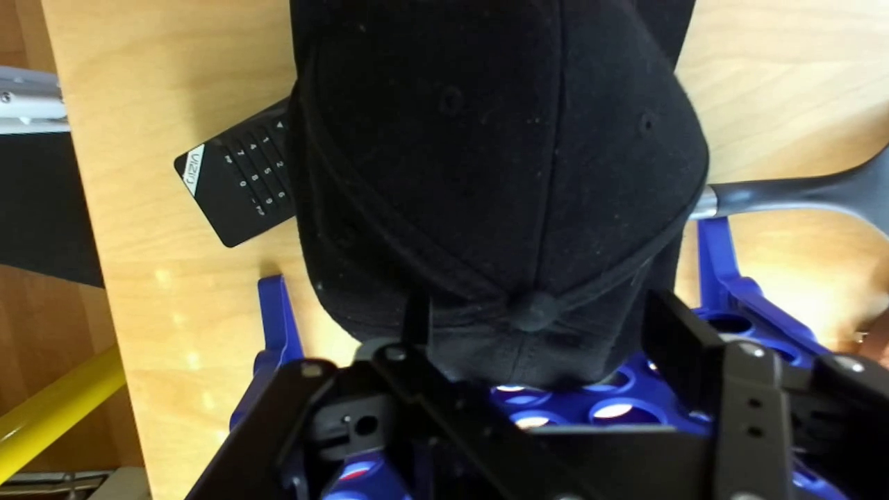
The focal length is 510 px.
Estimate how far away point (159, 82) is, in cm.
28.1
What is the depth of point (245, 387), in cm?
33.1
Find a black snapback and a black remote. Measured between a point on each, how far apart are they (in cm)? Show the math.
Black snapback: at (498, 146), depth ≈ 15.6 cm
Black remote: at (233, 169), depth ≈ 26.9 cm
Gap in the image plane ≈ 13.0 cm
Depth gap = 26.9 - 15.6 = 11.3 cm
Straight-line distance = sqrt(gap in the image plane^2 + depth gap^2) = sqrt(13.0^2 + 11.3^2) = 17.2 cm
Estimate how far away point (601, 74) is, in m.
0.158
